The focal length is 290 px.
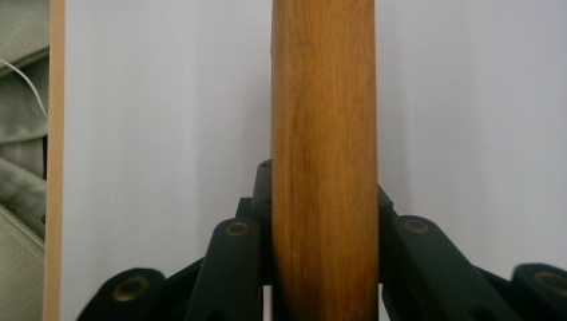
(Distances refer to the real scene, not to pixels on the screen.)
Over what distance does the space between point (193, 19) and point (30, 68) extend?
17.1 cm

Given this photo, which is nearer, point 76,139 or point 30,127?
point 76,139

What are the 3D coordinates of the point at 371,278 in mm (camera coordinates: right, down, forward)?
(21, 28, 69)

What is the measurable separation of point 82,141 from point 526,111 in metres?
0.32

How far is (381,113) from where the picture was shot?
206mm

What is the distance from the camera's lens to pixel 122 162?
0.697 feet

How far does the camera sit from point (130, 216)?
0.21 metres

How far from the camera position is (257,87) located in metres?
0.21

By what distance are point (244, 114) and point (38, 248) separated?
0.21 metres

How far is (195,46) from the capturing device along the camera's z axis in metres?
0.21

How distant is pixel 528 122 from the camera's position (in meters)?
0.20

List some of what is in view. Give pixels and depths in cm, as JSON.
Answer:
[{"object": "beige garment", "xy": [20, 201], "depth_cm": 25.4}]

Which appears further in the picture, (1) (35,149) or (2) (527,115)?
(1) (35,149)

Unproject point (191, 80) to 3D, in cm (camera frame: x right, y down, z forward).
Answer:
(-6.7, -5.8, 21.3)

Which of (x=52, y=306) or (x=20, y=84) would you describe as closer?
(x=52, y=306)

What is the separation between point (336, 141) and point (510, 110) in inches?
7.98

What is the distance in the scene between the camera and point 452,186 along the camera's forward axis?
201mm

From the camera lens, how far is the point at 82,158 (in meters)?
0.21
